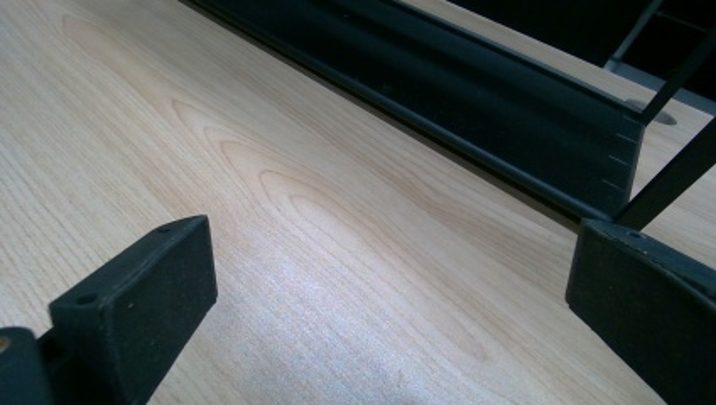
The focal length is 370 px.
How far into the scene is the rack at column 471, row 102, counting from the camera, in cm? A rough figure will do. Around 35 cm
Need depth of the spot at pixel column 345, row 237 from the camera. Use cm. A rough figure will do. Around 23 cm
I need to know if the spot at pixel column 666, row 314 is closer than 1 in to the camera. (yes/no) No
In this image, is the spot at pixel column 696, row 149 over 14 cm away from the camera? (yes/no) Yes
